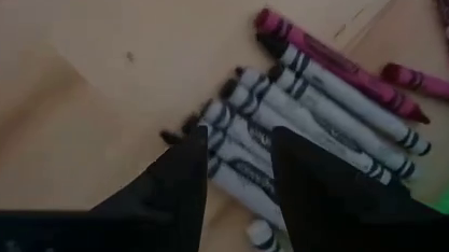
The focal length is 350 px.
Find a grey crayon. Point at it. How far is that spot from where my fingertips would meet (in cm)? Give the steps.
Where the fingertips would meet: at (242, 143), depth: about 11.0 cm
Grey crayon: at (328, 112), depth: about 14.1 cm
Forward = object depth - fingertip depth = 14.1 - 11.0 = 3.1 cm
Right of the fingertips: about 3.8 cm
Down from the fingertips: about -0.7 cm
Total distance = sqrt(forward^2 + right^2 + down^2) = sqrt(3.1^2 + 3.8^2 + (-0.7)^2) = 5.0 cm
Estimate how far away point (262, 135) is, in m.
0.134
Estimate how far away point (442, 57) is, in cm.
16.6
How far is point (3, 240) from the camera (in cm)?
3.4
